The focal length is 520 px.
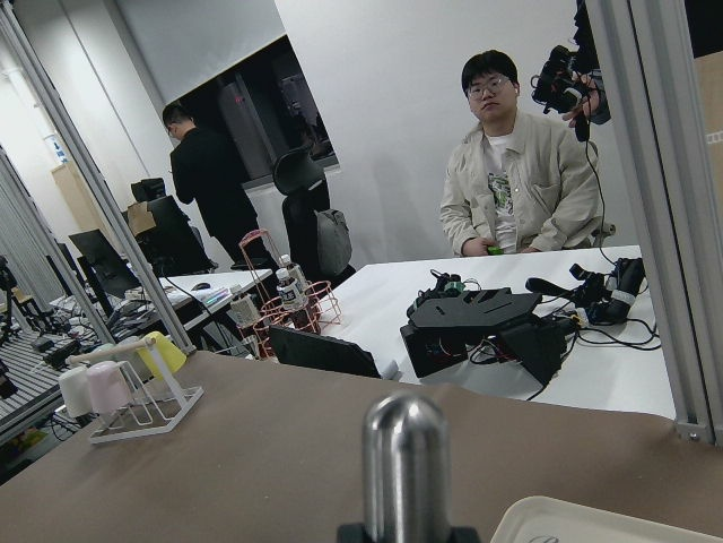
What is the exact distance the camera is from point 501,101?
6.095 feet

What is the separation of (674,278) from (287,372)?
75.9cm

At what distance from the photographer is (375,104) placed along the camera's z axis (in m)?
2.93

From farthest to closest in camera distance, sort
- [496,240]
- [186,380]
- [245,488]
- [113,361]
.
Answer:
[496,240], [186,380], [113,361], [245,488]

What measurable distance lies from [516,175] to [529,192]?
0.287 ft

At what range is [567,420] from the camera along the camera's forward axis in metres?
0.65

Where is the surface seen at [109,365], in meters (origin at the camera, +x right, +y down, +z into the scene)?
(-0.502, 0.190, 1.033)

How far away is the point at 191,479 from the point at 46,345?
162.8cm

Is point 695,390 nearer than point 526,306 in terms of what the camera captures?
Yes

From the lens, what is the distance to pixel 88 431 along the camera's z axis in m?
1.17

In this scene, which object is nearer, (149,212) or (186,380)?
(186,380)

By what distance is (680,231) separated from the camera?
45.8 centimetres

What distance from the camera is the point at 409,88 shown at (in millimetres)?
2777

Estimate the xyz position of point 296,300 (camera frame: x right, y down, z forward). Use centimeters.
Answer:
(-17.5, 8.0, 138.0)

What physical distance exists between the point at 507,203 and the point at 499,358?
101.8 centimetres

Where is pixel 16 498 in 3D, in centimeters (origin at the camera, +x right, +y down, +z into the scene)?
(-67.7, 44.6, 101.3)

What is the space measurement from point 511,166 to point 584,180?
0.26 meters

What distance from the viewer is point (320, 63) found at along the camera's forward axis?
300.6cm

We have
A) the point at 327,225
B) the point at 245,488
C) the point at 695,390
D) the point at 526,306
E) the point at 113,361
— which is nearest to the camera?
the point at 695,390

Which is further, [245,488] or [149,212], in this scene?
[149,212]

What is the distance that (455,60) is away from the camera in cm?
256.9

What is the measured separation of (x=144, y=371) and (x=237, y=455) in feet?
1.21

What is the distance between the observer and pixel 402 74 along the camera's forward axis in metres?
2.76
